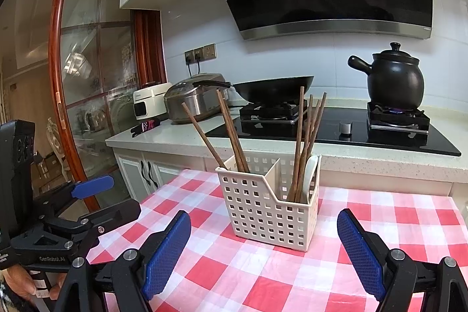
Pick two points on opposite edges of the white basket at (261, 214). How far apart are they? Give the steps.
Actual size ≈ 15.8 cm
Opposite edges: (263, 242), (269, 153)
Apparent size = √((269 - 263)² + (242 - 153)²) = 89 px
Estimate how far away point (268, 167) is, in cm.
36.5
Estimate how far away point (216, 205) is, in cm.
47.0
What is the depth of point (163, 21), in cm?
112.5
